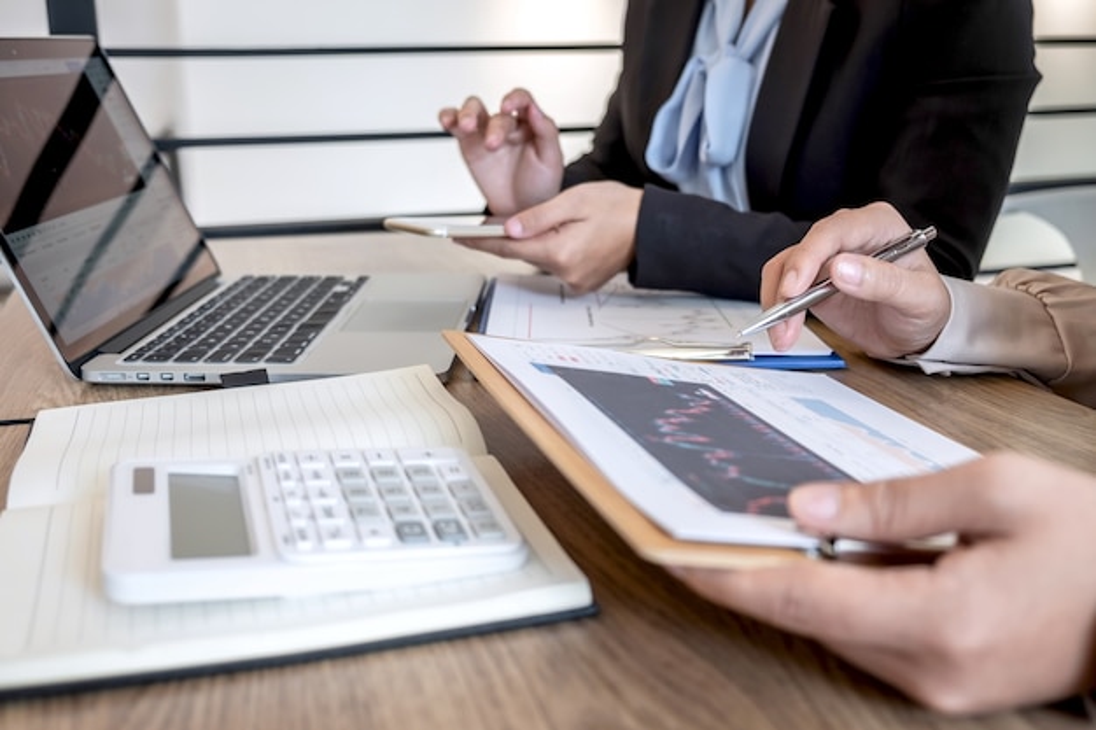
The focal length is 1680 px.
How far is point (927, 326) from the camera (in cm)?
100.3
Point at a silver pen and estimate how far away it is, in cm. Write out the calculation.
Position in the image: (829, 286)
Edge pixels: (739, 335), (935, 230)
Span in the image = √((935 − 739)² + (335 − 230)²) = 222 px
Actual span ≈ 12.5 cm
Distance = focal length × actual span ÷ span in the image = 1680 × 12.5 ÷ 222 = 94.6 cm
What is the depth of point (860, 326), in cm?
104.9
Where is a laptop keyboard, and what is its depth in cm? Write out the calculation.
Position in the image: (252, 321)
Edge pixels: (126, 359), (365, 280)
Span in the image = √((365 − 126)² + (359 − 280)²) = 252 px
Actual span ≈ 16.5 cm
Distance = focal length × actual span ÷ span in the image = 1680 × 16.5 ÷ 252 = 110.0 cm
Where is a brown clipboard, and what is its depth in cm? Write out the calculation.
Position in the image: (604, 489)
Edge pixels: (443, 335), (786, 562)
Span in the image = √((786 − 443)² + (562 − 335)²) = 411 px
Actual span ≈ 16.5 cm
Distance = focal length × actual span ÷ span in the image = 1680 × 16.5 ÷ 411 = 67.4 cm
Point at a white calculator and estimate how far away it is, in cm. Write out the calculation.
Position in the image: (302, 526)
Edge pixels: (105, 536), (505, 515)
Span in the image = √((505 − 105)² + (536 − 515)²) = 401 px
Actual span ≈ 16.7 cm
Distance = focal length × actual span ÷ span in the image = 1680 × 16.7 ÷ 401 = 70.0 cm
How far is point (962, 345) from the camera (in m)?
1.02
